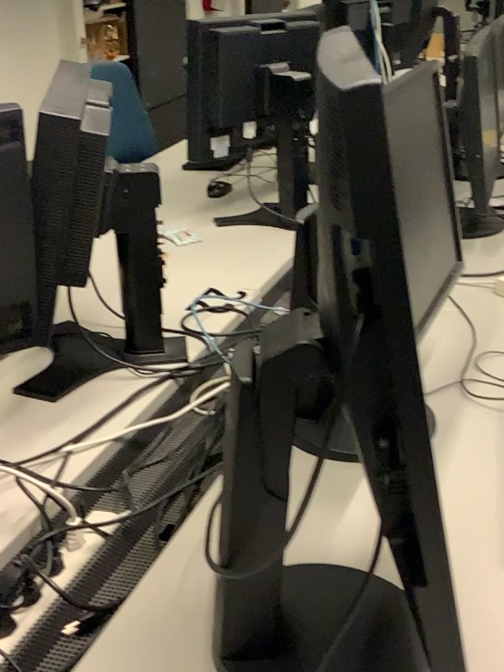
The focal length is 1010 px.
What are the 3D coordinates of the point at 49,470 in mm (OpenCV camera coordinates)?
(-291, 192, 1462)

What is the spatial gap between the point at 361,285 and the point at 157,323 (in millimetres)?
1064

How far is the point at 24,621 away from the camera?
48.3 inches

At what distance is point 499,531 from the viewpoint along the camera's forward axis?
1.31 m

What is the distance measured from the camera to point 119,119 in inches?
68.0

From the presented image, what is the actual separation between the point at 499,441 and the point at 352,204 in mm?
876

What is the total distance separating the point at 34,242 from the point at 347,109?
82cm

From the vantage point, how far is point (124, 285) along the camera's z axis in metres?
1.77

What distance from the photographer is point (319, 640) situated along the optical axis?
42.9 inches

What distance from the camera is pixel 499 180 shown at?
280 centimetres

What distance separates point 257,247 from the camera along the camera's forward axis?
2.43 m

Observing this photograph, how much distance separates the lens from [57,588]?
129cm

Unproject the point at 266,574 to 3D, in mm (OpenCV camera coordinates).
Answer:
(16, 249, 1059)

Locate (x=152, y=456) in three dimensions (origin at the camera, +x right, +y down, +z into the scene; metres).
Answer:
(-0.15, 0.19, 1.59)

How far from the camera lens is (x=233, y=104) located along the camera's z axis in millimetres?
2541
